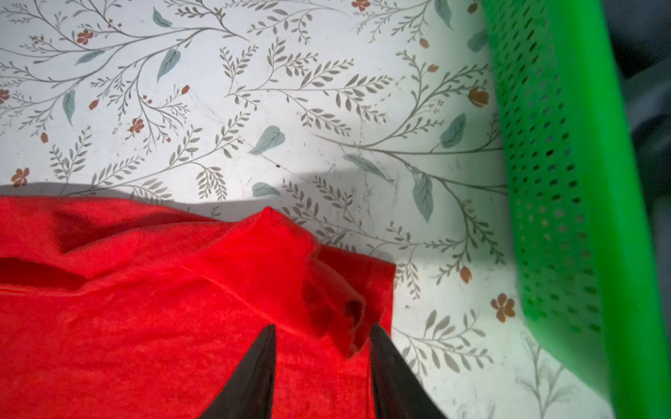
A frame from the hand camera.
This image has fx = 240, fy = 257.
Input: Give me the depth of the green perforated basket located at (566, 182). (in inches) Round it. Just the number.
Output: 4
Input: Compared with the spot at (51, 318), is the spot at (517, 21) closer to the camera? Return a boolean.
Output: True
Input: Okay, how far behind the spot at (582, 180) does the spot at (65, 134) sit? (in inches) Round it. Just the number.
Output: 4
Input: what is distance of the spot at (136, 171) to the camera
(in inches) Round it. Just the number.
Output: 8
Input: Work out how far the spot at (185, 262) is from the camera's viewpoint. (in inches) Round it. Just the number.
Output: 7
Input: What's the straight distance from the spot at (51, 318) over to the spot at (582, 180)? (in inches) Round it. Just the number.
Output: 13
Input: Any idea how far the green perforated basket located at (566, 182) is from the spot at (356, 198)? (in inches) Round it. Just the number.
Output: 5
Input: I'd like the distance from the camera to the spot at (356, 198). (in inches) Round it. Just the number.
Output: 7
